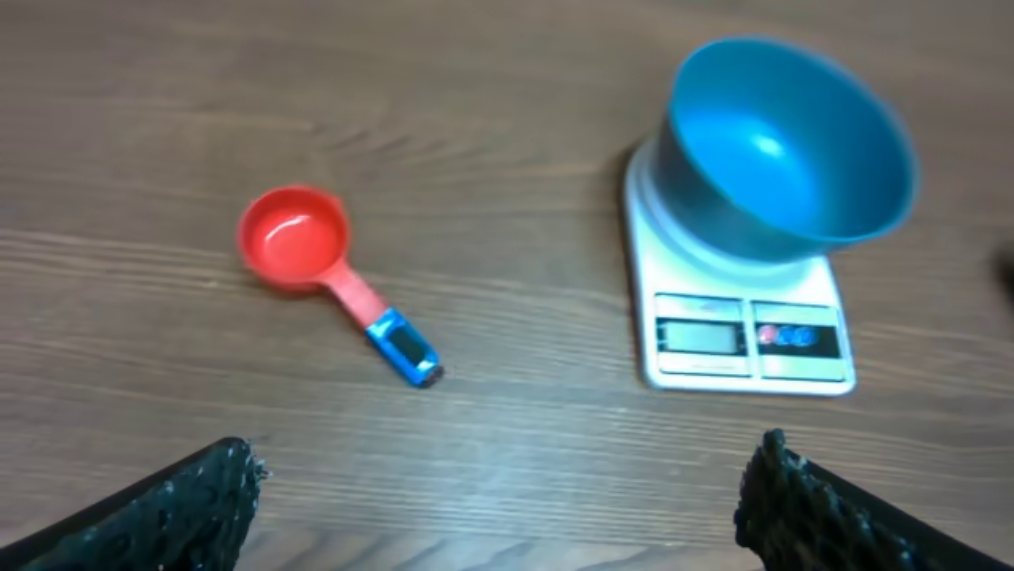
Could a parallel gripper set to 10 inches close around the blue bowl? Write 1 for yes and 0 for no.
1
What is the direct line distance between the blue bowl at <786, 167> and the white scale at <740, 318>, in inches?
The segment joining the blue bowl at <786, 167> and the white scale at <740, 318> has a length of 5.4 inches.
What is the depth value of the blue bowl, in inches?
The depth at the blue bowl is 15.9 inches.
